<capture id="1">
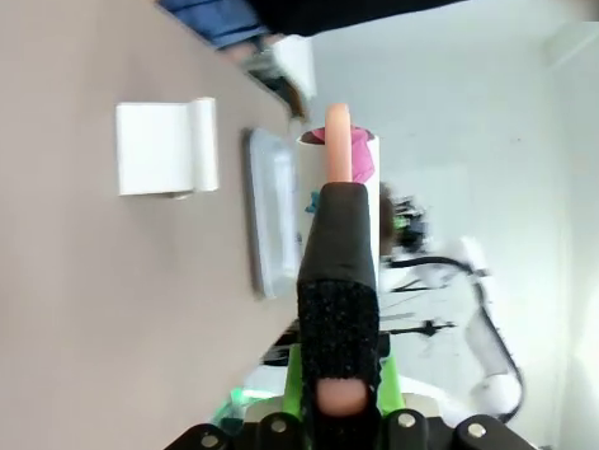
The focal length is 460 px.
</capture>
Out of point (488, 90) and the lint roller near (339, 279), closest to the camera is the lint roller near (339, 279).
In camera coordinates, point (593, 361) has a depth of 9 feet.
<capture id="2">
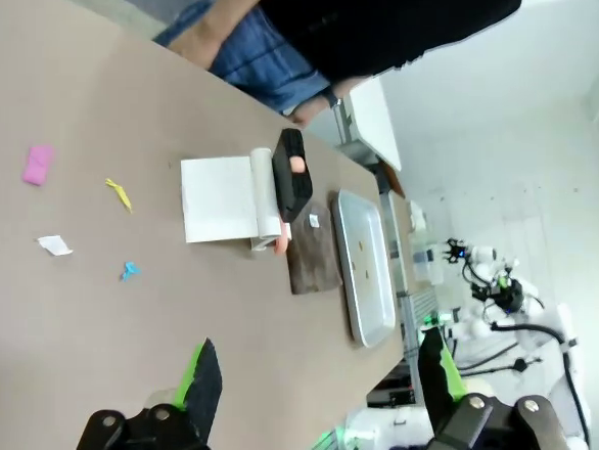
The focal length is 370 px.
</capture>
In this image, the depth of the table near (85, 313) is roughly 1 foot.
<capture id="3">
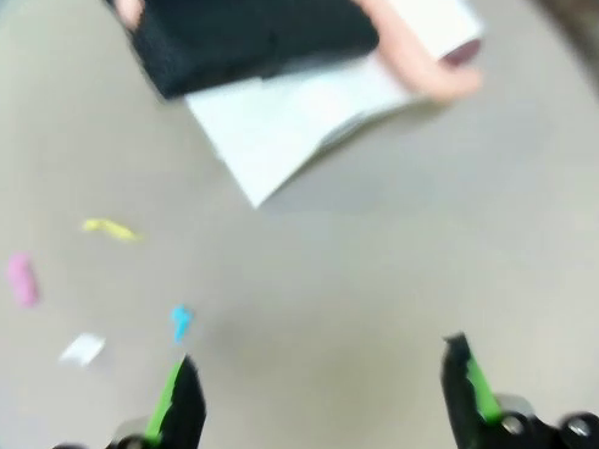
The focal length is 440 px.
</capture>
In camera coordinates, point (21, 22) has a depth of 1 foot.
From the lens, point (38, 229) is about 1 foot away.
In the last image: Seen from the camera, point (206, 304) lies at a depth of 1 foot.
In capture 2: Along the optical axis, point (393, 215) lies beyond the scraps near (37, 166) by 6 feet.
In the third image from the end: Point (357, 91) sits 12 feet from the camera.
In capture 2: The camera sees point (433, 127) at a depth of 11 feet.
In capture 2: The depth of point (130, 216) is 1 foot.
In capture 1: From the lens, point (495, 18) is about 10 feet away.
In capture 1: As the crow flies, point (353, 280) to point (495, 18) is 12 feet.
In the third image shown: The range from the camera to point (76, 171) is 1 foot.
